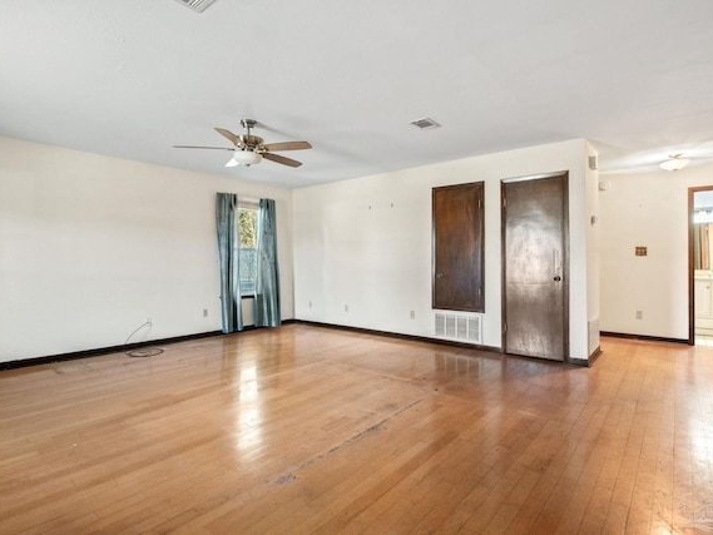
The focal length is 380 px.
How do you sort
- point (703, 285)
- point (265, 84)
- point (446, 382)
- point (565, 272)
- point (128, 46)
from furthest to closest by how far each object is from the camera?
point (703, 285)
point (565, 272)
point (446, 382)
point (265, 84)
point (128, 46)

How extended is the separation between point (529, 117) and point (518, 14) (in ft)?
5.75

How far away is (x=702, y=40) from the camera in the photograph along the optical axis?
2.48m

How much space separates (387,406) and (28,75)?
12.5 ft

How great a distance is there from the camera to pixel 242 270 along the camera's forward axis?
6.70 metres

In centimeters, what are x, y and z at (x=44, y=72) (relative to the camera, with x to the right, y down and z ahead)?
(-230, -144, 277)

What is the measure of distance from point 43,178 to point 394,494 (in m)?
5.23

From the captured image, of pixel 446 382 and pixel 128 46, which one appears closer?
pixel 128 46

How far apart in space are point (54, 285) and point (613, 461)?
19.1 feet

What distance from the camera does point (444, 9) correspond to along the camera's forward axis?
2.14 meters

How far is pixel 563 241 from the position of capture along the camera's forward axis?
461 centimetres

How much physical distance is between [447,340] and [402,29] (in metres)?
4.21

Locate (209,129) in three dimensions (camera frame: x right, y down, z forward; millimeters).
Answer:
(-1559, -1463, 4036)

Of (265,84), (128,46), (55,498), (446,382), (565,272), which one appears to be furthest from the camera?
(565,272)

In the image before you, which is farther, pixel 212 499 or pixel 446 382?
pixel 446 382

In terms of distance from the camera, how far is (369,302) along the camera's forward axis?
649 cm

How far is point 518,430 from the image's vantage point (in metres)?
2.79

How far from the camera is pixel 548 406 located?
325 centimetres

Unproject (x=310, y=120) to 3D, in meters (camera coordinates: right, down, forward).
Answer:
(-0.46, -1.46, 3.80)

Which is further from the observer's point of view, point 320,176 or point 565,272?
point 320,176

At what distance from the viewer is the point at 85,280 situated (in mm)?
4873

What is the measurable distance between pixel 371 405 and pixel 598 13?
10.1 ft

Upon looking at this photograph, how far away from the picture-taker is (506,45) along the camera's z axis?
2.52 meters
